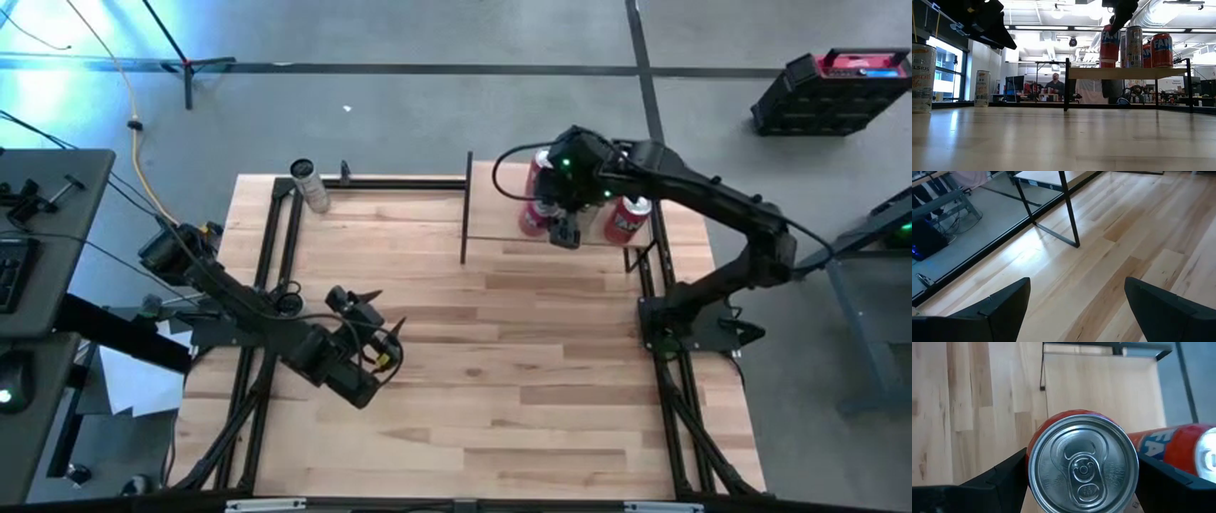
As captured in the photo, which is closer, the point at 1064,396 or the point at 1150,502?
the point at 1150,502

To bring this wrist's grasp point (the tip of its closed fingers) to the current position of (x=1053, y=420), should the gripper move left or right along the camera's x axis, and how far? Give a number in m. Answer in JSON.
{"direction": "left", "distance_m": 0.017}

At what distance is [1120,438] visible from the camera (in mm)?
82

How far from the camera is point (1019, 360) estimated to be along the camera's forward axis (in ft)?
1.220

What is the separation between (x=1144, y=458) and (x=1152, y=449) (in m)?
0.073

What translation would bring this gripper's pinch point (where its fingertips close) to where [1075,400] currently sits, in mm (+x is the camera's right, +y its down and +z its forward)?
(2, -60, 121)

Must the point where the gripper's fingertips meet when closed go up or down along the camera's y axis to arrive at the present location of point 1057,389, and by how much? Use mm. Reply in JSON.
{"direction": "up", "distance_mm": 75}

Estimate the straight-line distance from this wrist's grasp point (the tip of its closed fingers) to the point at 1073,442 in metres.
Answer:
0.031

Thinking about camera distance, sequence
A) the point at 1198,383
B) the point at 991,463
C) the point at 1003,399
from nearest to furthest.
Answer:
the point at 991,463 → the point at 1003,399 → the point at 1198,383

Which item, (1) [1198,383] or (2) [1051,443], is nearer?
(2) [1051,443]

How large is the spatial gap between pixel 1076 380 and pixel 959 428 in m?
0.272

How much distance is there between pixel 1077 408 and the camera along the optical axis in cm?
22.9

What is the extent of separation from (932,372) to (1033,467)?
1.303 feet

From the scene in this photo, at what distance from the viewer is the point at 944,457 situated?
31.4cm

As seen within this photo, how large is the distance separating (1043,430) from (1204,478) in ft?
0.409

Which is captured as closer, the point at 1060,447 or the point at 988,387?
the point at 1060,447

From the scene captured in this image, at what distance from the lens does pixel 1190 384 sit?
1.558 meters

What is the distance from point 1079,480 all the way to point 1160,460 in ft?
0.320

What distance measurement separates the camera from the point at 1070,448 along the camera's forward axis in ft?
0.265

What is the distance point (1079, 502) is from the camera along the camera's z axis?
79mm

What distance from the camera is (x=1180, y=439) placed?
0.128m

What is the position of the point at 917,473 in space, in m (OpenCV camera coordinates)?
(-0.297, 0.090, 0.301)

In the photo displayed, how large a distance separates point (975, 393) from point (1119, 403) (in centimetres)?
30.6

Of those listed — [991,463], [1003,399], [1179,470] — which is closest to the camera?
[1179,470]

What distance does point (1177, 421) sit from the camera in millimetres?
1467

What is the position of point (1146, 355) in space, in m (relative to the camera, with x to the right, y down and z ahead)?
(0.138, -0.125, 0.264)

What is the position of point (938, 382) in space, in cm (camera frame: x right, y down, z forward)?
(-27.8, -9.8, 33.0)
